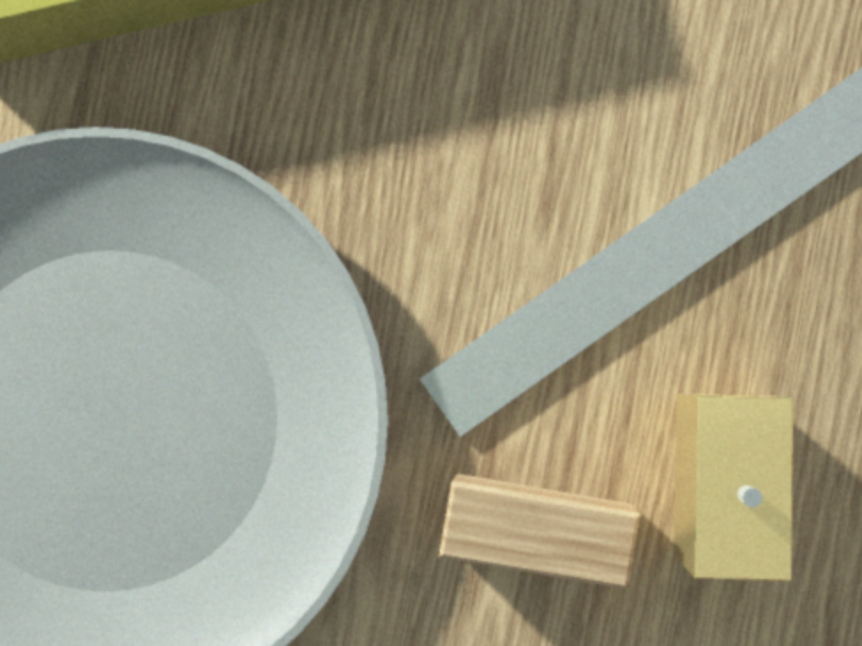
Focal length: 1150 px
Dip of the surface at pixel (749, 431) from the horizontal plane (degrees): 0
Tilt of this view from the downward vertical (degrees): 5
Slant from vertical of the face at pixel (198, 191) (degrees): 67
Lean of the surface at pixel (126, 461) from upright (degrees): 90
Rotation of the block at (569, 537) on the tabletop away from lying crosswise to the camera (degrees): 10
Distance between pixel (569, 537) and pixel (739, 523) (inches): 2
